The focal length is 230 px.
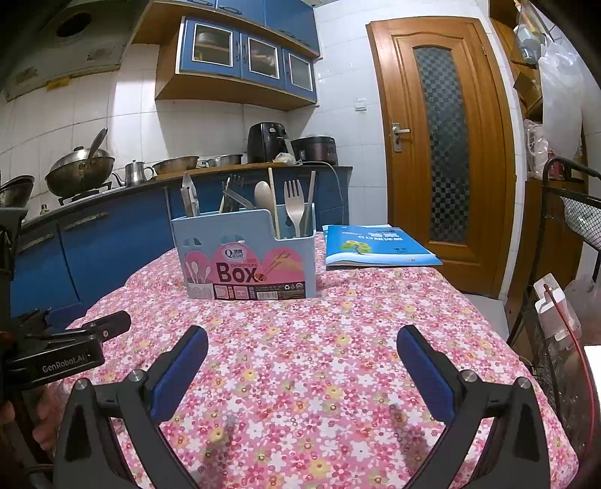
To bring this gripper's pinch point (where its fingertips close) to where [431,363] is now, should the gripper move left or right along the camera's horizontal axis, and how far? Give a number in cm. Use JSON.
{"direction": "right", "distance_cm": 4.9}

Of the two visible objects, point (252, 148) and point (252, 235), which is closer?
point (252, 235)

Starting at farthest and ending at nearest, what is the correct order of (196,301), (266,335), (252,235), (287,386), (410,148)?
(410,148), (196,301), (252,235), (266,335), (287,386)

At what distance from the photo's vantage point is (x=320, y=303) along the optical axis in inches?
10.40

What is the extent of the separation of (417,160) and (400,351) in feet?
4.512

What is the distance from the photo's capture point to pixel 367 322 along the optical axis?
0.723ft

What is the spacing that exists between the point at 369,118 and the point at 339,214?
721mm

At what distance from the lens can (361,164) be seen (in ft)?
4.793

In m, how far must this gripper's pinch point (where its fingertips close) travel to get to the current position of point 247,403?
0.078

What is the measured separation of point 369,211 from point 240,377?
1.554 m

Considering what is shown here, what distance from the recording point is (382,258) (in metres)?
0.361

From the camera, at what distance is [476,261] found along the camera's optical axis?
45.07 inches

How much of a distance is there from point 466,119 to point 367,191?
34.07 inches

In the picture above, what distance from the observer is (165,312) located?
260mm

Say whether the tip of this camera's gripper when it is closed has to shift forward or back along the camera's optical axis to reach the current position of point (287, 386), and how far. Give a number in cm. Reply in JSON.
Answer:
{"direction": "forward", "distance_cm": 2.7}

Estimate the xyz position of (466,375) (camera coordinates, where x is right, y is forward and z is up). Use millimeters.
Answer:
(59, 59, -41)

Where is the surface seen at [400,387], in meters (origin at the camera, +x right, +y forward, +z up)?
(0.073, 0.140, -0.092)

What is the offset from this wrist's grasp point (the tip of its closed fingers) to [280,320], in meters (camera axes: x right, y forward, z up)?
(-0.023, 0.109, -0.026)

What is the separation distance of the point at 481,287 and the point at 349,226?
4.031 feet

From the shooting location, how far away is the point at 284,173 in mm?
1044

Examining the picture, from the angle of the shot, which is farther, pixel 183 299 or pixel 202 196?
pixel 202 196

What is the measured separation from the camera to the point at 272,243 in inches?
10.46

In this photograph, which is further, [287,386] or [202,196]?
[202,196]

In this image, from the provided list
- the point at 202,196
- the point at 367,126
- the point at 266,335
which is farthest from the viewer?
the point at 367,126

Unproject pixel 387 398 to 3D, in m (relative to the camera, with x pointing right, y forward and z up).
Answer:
(0.061, 0.134, -0.096)

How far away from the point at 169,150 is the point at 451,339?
1369mm

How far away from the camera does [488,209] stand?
100.7 centimetres
